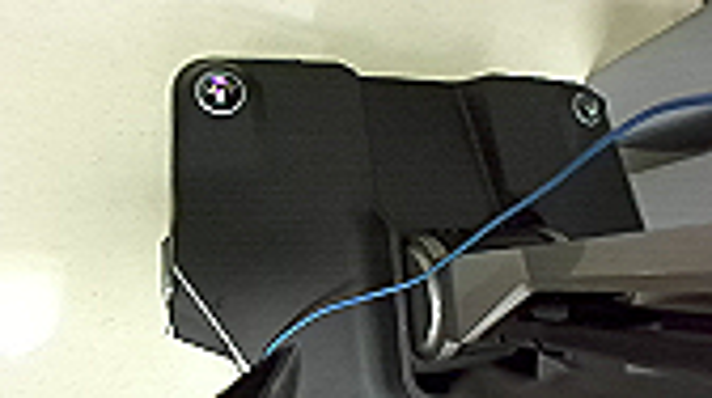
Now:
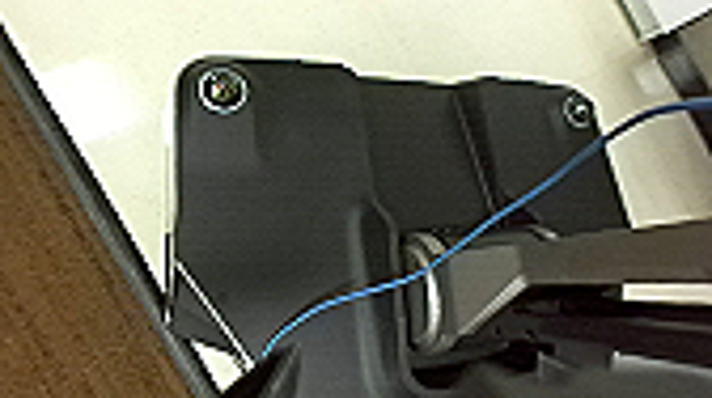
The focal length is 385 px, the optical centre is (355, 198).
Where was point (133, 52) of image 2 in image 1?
[96, 104]
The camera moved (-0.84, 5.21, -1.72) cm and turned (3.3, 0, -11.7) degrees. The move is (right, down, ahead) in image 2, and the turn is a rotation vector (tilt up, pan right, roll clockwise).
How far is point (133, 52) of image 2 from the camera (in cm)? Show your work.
Match in image 1: (96, 104)
Lens distortion: small
Corrected for the turn = (96, 104) rotated by (-3.3, 0, 11.7) degrees = (122, 78)
Disparity in y = 78 − 52 = 26 px
Pixels from centre = 78 − 198 = -120 px
Depth = (focal length × move down − pixels from centre × move ahead) ÷ disparity = (385 × 5.21 − (-120) × (-1.72)) ÷ 26 = (2005.85 − 206.4) ÷ 26 = 1799.45 ÷ 26 = 69.2 cm
